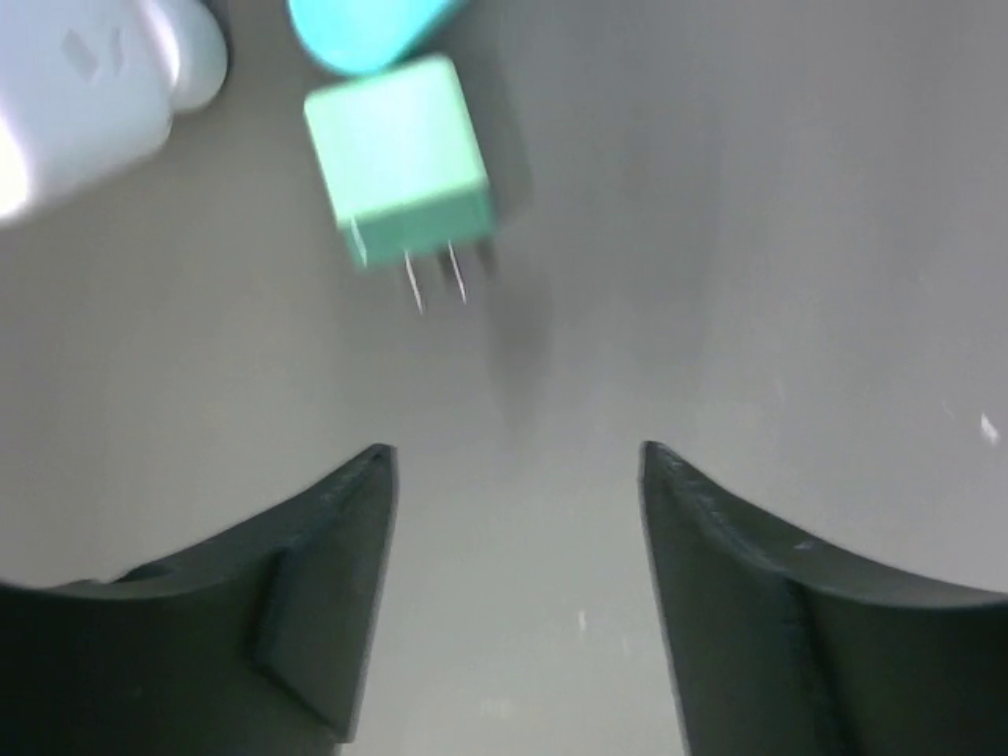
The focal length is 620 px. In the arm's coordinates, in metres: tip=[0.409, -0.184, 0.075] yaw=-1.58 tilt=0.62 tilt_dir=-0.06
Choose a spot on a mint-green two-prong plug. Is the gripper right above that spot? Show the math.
Mint-green two-prong plug: at (397, 158)
Spot straight below the gripper: (511, 394)
Offset right in the image ≈ -0.029 m
Offset up in the image ≈ 0.071 m
Image right, in the arm's axes = (cos(yaw), sin(yaw)) = (cos(-1.58), sin(-1.58)) = (-0.009, -1.000)
Image up, in the arm's axes = (-sin(yaw), cos(yaw)) = (1.000, -0.009)
Move = offset right * image right + offset up * image up = -0.029 * (-0.009, -1.000) + 0.071 * (1.000, -0.009) = (0.071, 0.028) m
Target = tip + move = (0.409, -0.184) + (0.071, 0.028) = (0.480, -0.156) m
Length of the move = sqrt(0.071^2 + 0.028^2) = 0.076 m
Lined up (within 0.02 m)? 0.076 >= 0.02, so no
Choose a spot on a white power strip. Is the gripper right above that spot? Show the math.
White power strip: at (79, 95)
Spot straight below the gripper: (511, 394)
Offset right in the image ≈ -0.082 m
Offset up in the image ≈ 0.079 m
Image right, in the arm's axes = (cos(yaw), sin(yaw)) = (cos(-1.58), sin(-1.58)) = (-0.009, -1.000)
Image up, in the arm's axes = (-sin(yaw), cos(yaw)) = (1.000, -0.009)
Move = offset right * image right + offset up * image up = -0.082 * (-0.009, -1.000) + 0.079 * (1.000, -0.009) = (0.080, 0.081) m
Target = tip + move = (0.409, -0.184) + (0.080, 0.081) = (0.489, -0.103) m
Length of the move = sqrt(0.080^2 + 0.081^2) = 0.114 m
Lined up (within 0.02 m)? 0.114 >= 0.02, so no
